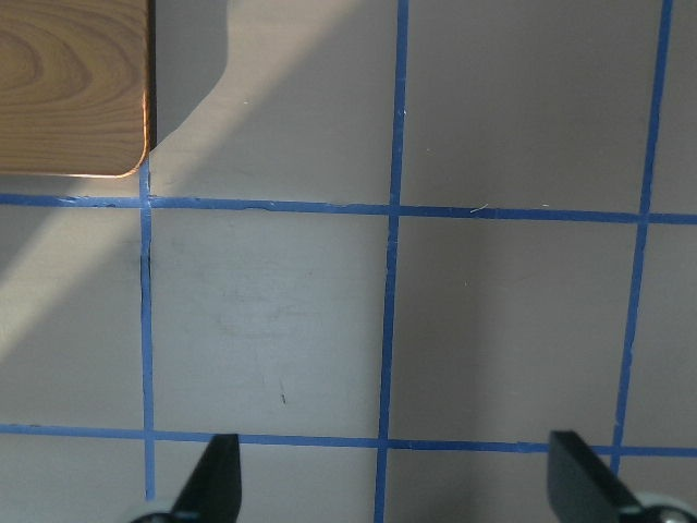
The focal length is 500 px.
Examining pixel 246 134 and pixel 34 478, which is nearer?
pixel 246 134

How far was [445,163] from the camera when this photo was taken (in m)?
0.480

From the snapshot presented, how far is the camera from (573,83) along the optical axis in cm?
47.0

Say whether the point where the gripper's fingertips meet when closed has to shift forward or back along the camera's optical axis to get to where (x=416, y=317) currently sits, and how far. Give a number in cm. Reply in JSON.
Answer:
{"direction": "forward", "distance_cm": 33.9}

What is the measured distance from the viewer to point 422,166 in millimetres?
480

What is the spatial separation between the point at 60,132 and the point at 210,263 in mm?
185

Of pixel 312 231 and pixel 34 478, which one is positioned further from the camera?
pixel 34 478

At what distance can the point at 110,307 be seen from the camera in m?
0.500

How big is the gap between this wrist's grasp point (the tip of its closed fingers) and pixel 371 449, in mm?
382

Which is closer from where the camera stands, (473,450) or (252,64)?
(252,64)

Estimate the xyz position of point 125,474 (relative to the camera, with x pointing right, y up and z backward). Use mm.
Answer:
(-237, -223, -523)

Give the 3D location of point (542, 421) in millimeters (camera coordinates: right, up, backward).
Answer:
(193, -164, -513)

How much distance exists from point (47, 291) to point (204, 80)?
26.0cm

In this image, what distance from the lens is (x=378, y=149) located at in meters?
0.479

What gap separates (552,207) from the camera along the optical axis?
1.591ft

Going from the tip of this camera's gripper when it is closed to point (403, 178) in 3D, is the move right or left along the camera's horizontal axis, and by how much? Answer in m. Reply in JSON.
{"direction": "right", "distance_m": 0.036}

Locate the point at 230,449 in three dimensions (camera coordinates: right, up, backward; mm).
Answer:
(-33, -50, -135)

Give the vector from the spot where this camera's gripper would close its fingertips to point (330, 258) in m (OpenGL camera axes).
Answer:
(-0.034, 0.060, -0.332)

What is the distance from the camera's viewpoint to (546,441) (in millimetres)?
516

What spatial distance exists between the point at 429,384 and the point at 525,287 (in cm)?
13.6

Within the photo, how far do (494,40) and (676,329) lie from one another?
1.097ft

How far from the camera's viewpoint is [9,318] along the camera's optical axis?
50.2cm

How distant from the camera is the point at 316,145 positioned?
47.8 centimetres

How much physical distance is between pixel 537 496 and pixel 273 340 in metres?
0.318

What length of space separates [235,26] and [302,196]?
0.547 feet
